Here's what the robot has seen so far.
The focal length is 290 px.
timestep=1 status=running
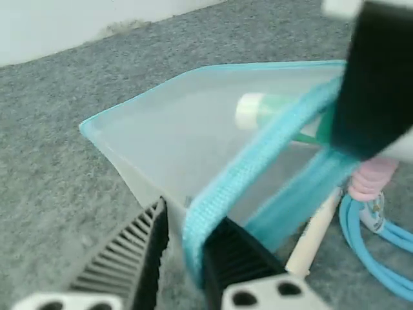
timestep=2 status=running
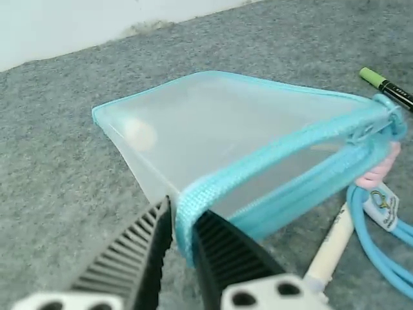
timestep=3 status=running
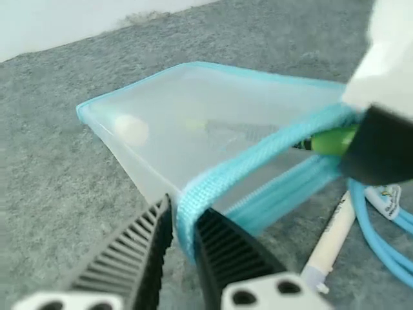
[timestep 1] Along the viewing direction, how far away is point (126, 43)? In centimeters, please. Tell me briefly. The camera is 38.1 cm from point (126, 43).
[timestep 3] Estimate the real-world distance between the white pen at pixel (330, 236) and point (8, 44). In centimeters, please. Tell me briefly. 42.6 cm or so.
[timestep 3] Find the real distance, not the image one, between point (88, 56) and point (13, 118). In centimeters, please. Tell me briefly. Estimated: 11.7 cm.
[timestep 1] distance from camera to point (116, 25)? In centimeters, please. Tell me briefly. It's about 39.2 cm away.
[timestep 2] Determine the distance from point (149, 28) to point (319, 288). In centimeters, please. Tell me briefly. Around 37.2 cm, point to point.
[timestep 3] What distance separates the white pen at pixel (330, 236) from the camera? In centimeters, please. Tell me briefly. Estimated at 18.0 cm.
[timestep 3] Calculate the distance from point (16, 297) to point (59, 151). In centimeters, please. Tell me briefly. Roughly 12.5 cm.
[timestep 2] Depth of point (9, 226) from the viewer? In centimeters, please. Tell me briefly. It's 23.0 cm away.
